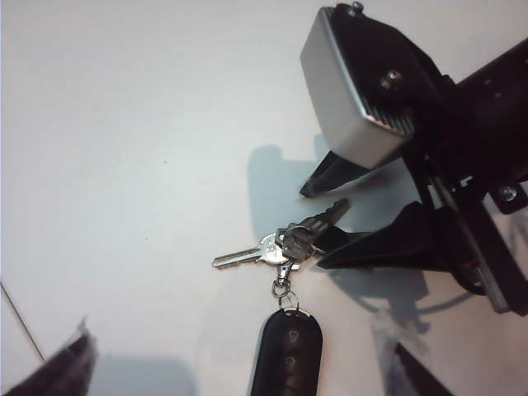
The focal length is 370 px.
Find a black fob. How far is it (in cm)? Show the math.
Pixel: (285, 359)
Opposite edges: (257, 350), (320, 359)
Size in pixels = sqrt((320 - 257)^2 + (359 - 350)^2) = 64 px
Real size ≈ 3.5 cm
Depth = focal length * real size / size in pixels = 370 * 3.5 / 64 = 20.2 cm
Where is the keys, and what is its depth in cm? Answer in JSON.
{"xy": [285, 242], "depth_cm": 24.3}
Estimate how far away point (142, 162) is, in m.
0.267
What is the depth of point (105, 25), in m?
0.320
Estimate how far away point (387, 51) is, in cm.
13.8
